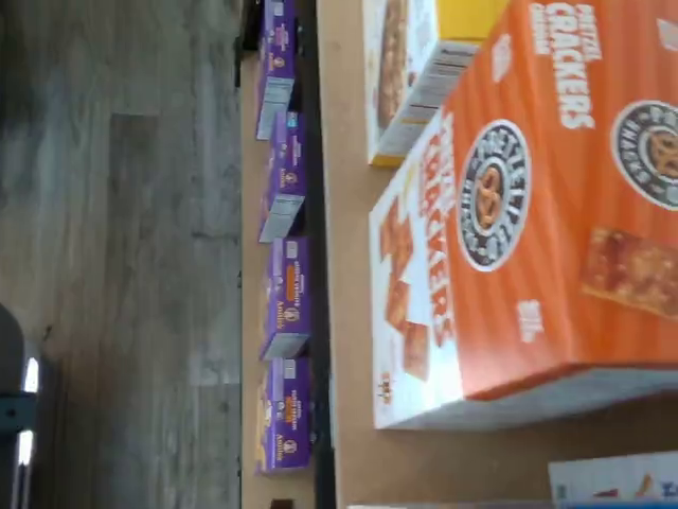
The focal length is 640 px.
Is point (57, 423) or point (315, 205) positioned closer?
point (315, 205)

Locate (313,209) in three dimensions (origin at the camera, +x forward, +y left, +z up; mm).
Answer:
(464, 25, 41)

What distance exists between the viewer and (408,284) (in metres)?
0.325

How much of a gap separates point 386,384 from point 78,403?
797 millimetres

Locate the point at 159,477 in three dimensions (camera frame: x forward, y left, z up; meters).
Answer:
(0.993, 0.291, -0.326)

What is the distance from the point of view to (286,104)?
3.374ft

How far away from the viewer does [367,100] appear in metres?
0.450

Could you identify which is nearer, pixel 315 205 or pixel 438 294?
pixel 438 294

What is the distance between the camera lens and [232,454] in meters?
1.030

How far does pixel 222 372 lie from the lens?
1070 mm

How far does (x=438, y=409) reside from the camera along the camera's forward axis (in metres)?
0.286

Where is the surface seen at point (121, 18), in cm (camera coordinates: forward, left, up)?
(126.1, 44.4, 48.4)

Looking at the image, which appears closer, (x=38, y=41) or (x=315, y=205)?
(x=315, y=205)

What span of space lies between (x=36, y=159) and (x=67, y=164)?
5.1cm

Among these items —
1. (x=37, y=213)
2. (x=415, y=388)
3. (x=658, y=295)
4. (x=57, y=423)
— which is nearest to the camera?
(x=658, y=295)

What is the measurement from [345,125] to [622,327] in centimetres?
29.1

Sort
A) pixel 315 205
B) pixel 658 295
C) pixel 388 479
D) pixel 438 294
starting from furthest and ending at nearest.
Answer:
pixel 315 205, pixel 388 479, pixel 438 294, pixel 658 295

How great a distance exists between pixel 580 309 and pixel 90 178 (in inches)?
42.93

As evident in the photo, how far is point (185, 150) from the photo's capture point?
1.195 m

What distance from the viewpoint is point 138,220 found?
3.697ft

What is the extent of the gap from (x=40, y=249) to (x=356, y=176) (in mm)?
823

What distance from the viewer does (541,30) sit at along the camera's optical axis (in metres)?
0.226

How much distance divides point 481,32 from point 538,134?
0.412 ft
